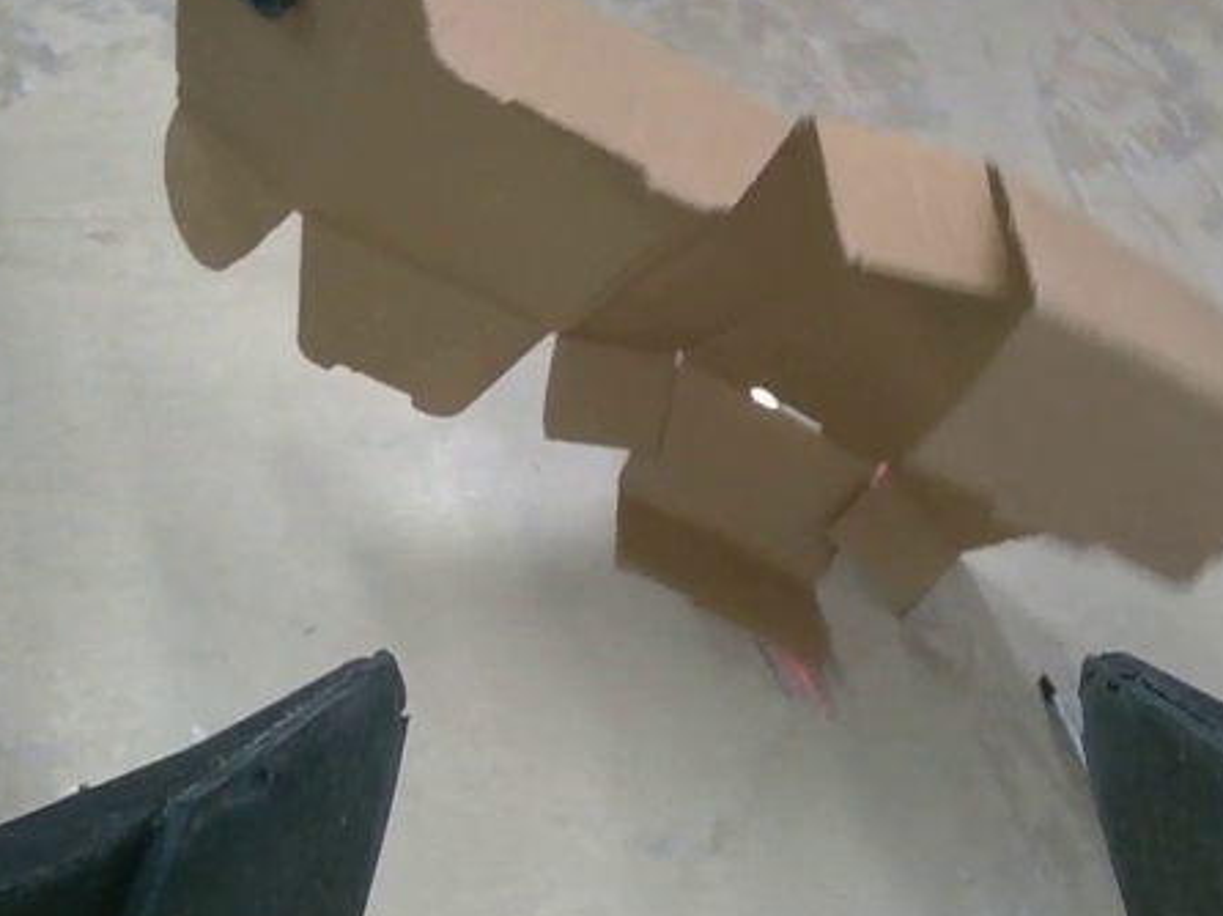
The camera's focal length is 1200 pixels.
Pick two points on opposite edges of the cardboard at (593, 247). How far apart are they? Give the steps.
Actual size ≈ 30.4 cm
Edges: (178, 22), (1193, 573)
Size in pixels = √((1193 - 178)² + (573 - 22)²) = 1155 px
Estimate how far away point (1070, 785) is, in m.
0.427
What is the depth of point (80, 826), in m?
0.089
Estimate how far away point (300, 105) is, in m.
0.298
